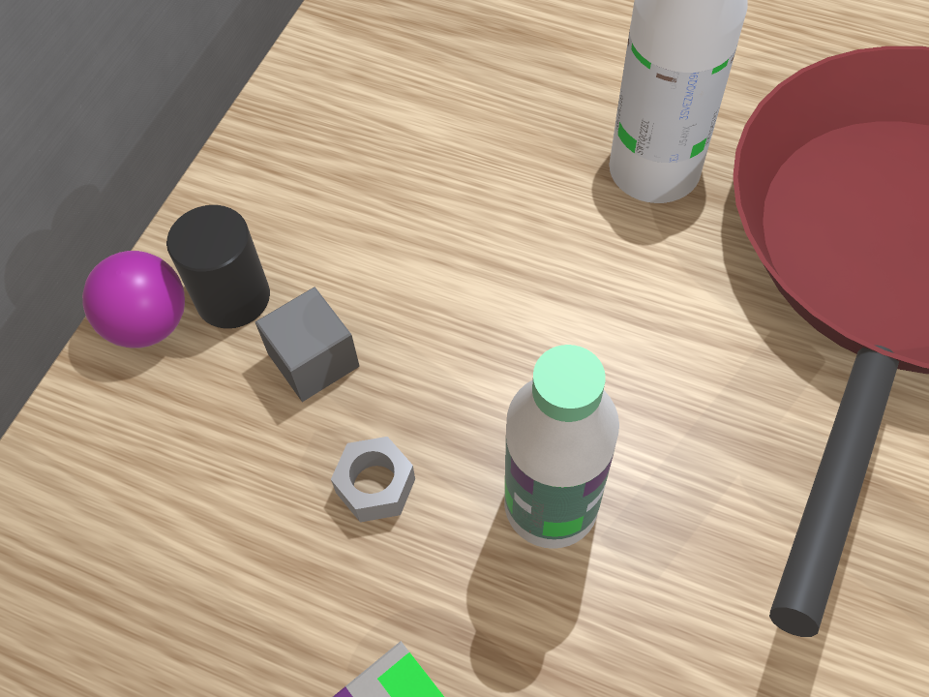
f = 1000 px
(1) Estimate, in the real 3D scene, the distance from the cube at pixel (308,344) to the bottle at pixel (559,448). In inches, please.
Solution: approx. 7.1 inches
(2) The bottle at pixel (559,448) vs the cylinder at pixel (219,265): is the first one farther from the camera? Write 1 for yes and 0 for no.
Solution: 0
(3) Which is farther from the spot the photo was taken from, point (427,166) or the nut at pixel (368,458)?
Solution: point (427,166)
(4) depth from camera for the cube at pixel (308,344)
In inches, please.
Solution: approx. 21.7 inches
